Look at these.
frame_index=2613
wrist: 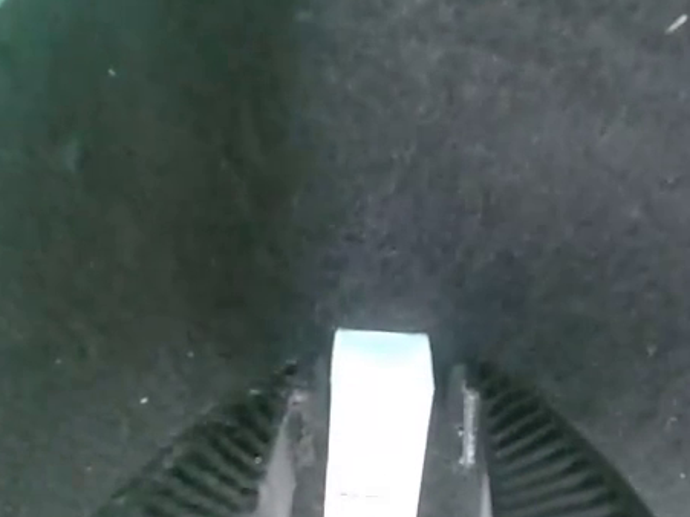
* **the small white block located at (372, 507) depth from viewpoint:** 0.127 metres
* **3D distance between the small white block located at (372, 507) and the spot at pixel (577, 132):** 0.076 metres
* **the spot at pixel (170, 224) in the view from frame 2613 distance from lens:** 0.118 metres
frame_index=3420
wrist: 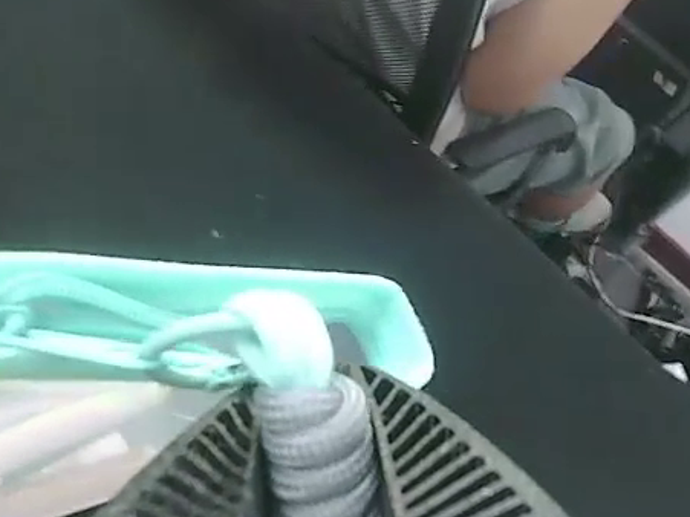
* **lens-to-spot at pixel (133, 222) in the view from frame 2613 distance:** 0.119 metres
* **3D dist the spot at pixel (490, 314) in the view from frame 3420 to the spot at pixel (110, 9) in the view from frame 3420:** 0.308 metres
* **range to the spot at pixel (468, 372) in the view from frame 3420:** 0.398 metres
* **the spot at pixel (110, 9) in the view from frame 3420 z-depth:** 0.460 metres
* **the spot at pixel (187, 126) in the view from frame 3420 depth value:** 0.429 metres
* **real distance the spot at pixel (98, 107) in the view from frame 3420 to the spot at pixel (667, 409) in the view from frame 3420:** 0.398 metres
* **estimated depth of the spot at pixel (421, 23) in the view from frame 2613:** 0.100 metres
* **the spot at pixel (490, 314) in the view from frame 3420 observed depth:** 0.428 metres
